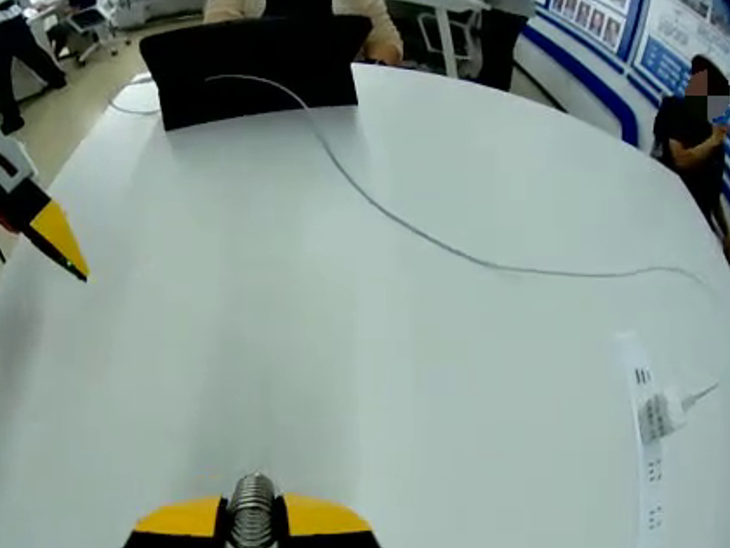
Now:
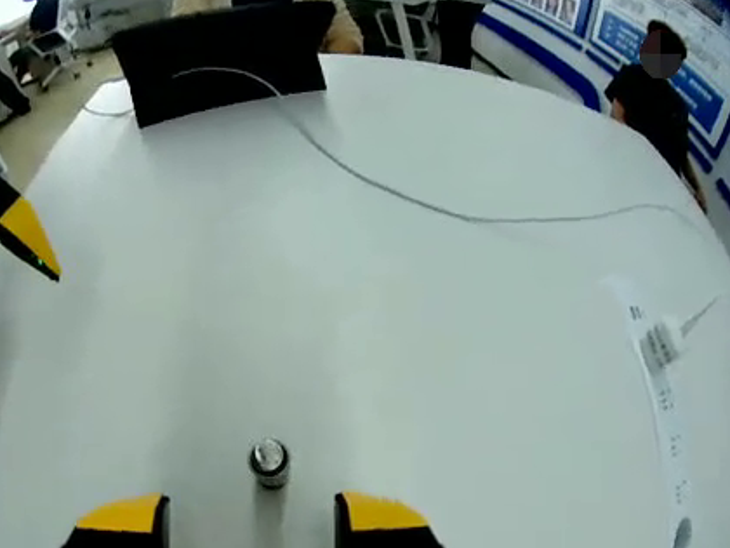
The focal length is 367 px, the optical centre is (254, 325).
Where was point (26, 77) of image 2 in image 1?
[64, 51]
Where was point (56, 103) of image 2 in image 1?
[93, 79]
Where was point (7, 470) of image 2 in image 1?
[19, 457]
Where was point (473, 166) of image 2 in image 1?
[494, 201]
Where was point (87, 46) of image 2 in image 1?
[127, 25]
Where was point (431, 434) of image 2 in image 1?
[407, 470]
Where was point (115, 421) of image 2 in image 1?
[121, 425]
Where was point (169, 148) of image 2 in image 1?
[195, 154]
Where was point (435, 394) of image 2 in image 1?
[417, 433]
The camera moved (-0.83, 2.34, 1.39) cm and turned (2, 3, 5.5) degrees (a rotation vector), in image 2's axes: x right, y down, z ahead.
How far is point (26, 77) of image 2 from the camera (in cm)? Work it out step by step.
In image 1: (64, 51)
Lens distortion: too large to triangulate
Depth by eye ≈ 260.8 cm
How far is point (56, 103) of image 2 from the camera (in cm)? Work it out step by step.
In image 1: (93, 79)
Lens distortion: too large to triangulate
Depth by eye ≈ 230.2 cm
